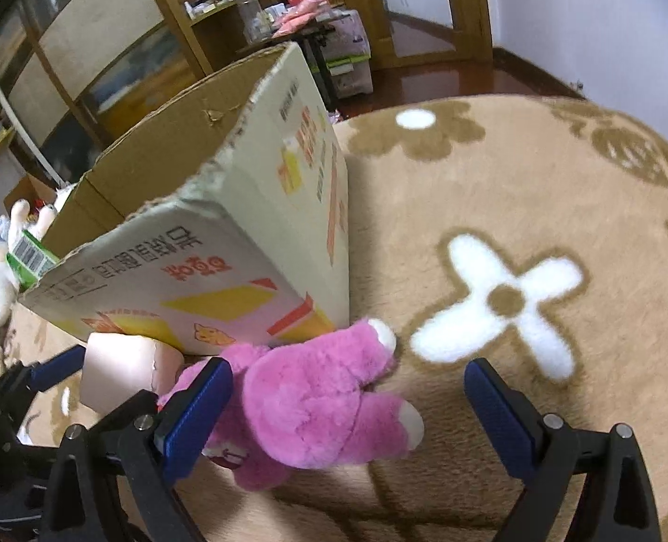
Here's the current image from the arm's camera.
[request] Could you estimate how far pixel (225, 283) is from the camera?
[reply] ~9.1 centimetres
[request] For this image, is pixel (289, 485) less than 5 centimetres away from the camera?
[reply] no
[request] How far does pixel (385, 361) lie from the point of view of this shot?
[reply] ~11.2 centimetres
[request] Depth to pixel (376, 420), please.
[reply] ~9.3 centimetres
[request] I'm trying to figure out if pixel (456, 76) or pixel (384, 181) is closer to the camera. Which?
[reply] pixel (384, 181)
